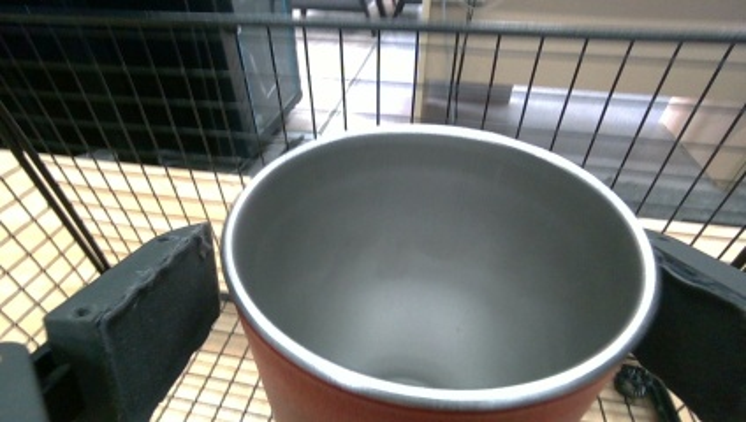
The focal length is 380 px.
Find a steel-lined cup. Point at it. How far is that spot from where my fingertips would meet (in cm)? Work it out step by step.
Where the fingertips would meet: at (402, 233), depth ≈ 11.2 cm
Steel-lined cup: at (440, 264), depth ≈ 13.0 cm
Ahead = object depth - fingertip depth = 13.0 - 11.2 = 1.8 cm
Right of the fingertips ≈ 1.4 cm
Down from the fingertips ≈ 1.2 cm
Total distance = √(ahead² + right² + down²) = √(1.8² + 1.4² + 1.2²) = 2.6 cm
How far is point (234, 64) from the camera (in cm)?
122.8
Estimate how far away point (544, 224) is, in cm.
10.5
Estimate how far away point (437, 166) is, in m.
0.12
